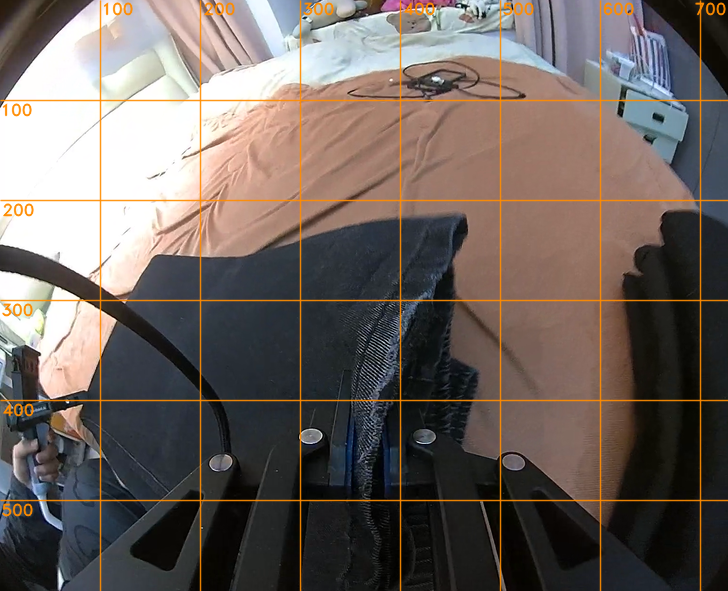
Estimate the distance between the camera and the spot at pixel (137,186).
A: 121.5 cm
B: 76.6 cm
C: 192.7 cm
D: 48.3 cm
B
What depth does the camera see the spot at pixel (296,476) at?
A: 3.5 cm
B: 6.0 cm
B
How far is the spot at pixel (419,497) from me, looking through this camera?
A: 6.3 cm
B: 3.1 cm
A
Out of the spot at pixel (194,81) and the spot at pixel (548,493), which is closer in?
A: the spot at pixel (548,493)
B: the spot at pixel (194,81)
A
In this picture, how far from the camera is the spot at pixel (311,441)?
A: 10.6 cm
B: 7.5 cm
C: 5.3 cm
B
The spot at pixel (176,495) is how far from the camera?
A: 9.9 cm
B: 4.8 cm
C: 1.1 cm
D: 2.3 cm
B
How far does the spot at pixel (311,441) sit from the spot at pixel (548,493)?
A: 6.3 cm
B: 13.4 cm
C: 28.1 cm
A
